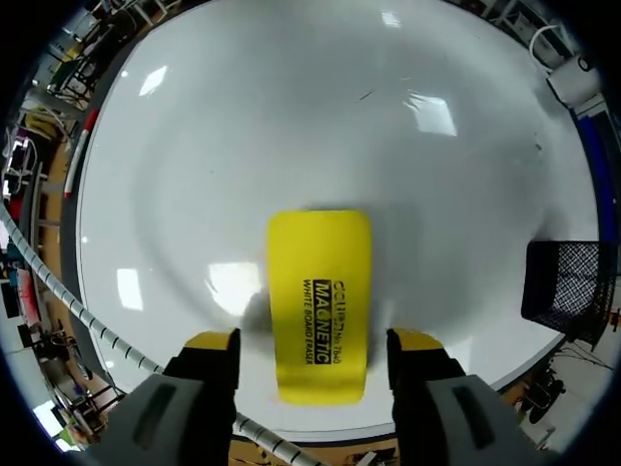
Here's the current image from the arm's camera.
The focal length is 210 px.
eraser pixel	319,307
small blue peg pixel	Small blue peg not visible.
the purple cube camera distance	Purple cube not found.
